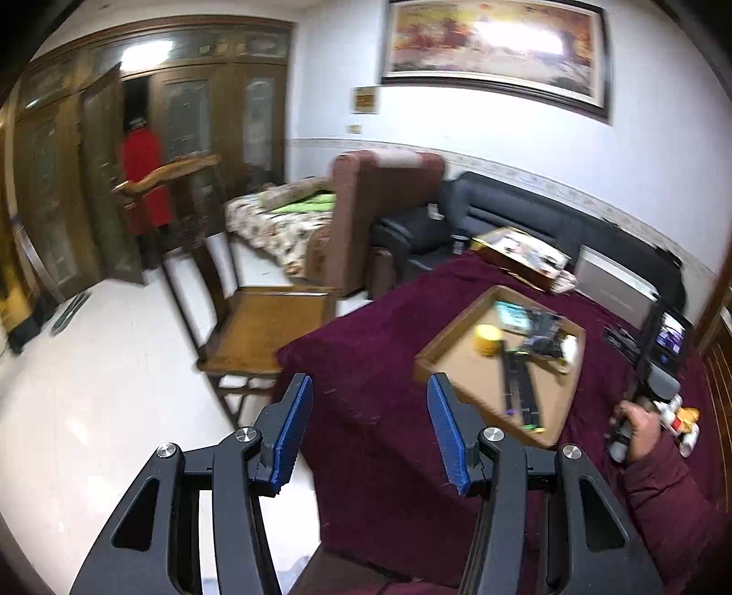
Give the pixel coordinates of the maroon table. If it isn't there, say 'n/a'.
(366, 348)
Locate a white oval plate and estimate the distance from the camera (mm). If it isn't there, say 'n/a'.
n/a
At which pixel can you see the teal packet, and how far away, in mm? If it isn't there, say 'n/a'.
(513, 316), 451 millimeters
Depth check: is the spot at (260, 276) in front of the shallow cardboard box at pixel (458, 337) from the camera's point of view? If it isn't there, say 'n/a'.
No
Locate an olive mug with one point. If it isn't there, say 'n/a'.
n/a
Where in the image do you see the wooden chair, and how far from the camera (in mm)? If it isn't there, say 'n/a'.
(266, 330), 790 millimeters
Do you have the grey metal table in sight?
No
